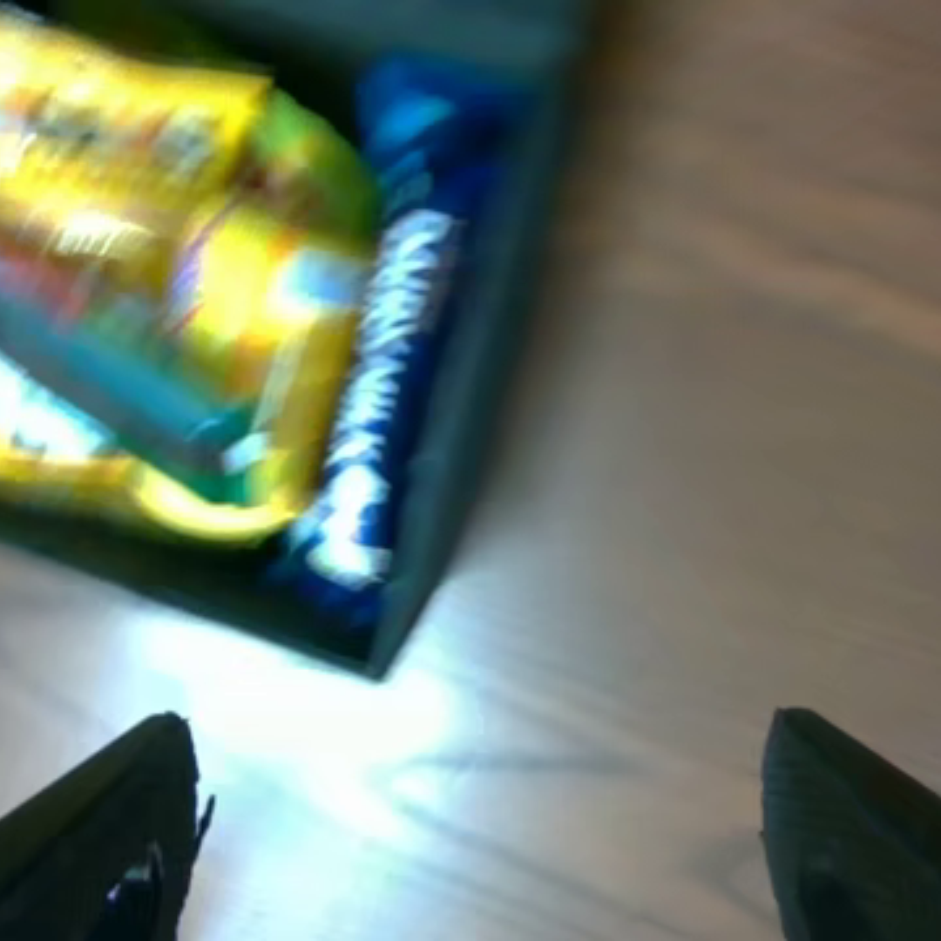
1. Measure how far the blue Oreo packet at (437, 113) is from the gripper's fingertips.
roughly 8.3 inches
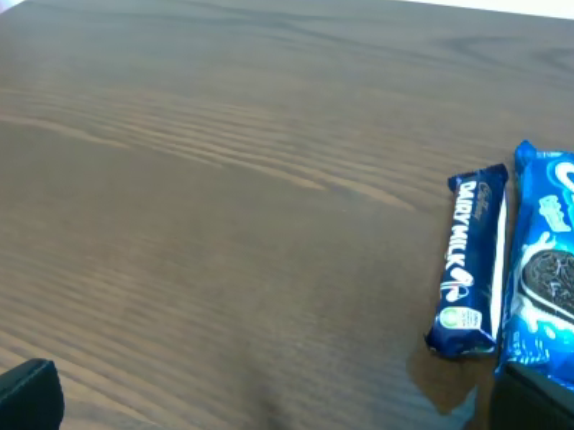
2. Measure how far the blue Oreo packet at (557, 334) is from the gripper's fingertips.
roughly 6.5 inches
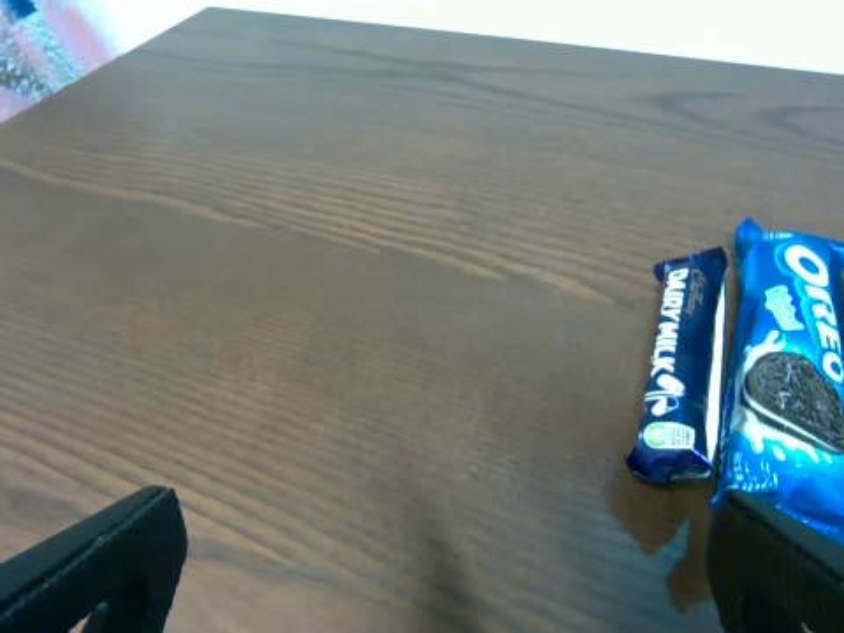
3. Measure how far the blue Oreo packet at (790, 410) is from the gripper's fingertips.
roughly 6.9 inches
